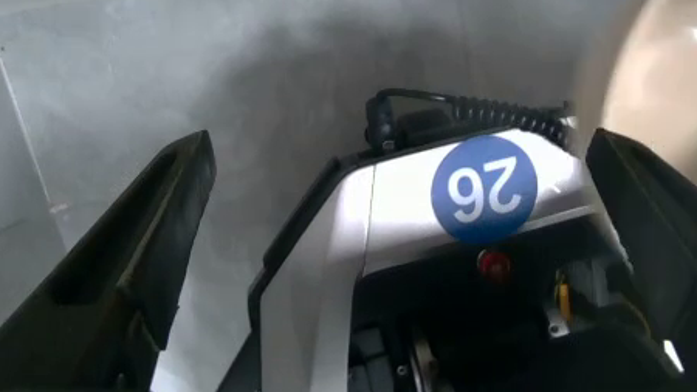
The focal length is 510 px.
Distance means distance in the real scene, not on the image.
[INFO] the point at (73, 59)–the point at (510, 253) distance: 53.3 centimetres
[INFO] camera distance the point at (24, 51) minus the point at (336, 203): 15.9 centimetres
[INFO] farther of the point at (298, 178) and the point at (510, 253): the point at (298, 178)
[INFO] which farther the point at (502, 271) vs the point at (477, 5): the point at (477, 5)
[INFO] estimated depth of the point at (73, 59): 59.0 centimetres
